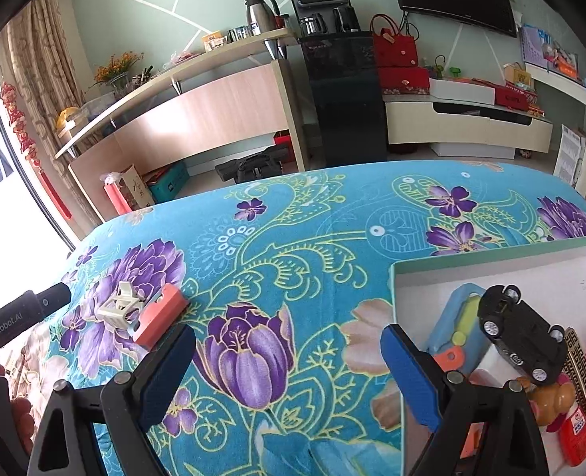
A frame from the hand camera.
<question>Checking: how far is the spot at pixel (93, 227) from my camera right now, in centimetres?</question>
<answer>117.6cm.</answer>
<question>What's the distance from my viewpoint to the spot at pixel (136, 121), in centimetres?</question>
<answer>Approximately 119.8cm.</answer>
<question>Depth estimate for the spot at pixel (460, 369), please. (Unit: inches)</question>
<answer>It's 4.1in away.</answer>
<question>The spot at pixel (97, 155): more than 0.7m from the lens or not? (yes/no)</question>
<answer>Yes</answer>
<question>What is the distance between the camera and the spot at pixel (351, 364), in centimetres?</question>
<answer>Roughly 15.0cm.</answer>
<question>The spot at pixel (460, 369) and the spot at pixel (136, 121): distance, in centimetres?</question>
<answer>Approximately 175.7cm.</answer>
